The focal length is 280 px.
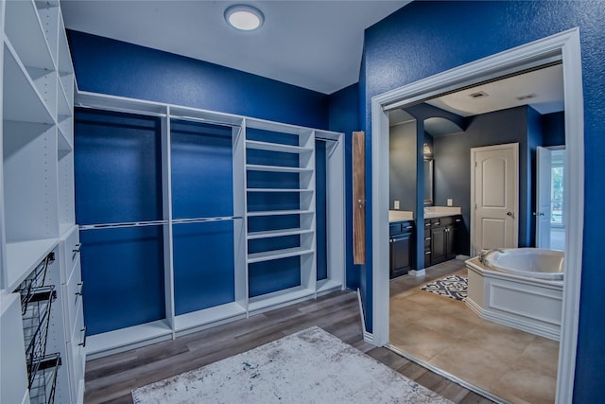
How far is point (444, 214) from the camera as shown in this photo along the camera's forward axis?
5352 mm

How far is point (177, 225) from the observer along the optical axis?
2939mm

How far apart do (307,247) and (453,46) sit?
2.53m

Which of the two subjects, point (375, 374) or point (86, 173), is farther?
point (86, 173)

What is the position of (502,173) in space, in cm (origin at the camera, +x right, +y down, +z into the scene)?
(352, -50, 500)

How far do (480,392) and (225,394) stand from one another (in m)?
1.64

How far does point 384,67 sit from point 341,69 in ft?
3.48

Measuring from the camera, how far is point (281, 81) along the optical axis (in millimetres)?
3590

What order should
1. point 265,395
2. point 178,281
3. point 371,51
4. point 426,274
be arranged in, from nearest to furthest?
1. point 265,395
2. point 371,51
3. point 178,281
4. point 426,274

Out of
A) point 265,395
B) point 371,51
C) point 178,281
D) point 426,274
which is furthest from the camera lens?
point 426,274

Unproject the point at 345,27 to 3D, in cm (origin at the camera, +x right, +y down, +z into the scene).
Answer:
(37, -151, 246)

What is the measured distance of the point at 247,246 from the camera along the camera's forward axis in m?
3.06

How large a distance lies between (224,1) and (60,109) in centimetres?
135

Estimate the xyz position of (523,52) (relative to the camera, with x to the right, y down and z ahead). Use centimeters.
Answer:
(120, -81, 154)

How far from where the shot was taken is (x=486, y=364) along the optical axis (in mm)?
2191

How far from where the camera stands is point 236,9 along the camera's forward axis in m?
2.17

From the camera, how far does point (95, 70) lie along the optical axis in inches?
97.7

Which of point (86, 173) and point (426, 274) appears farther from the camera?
point (426, 274)

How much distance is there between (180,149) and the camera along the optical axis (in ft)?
9.61

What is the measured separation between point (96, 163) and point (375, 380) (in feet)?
9.20

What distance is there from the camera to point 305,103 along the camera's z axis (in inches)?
152

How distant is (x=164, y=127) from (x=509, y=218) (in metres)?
5.46
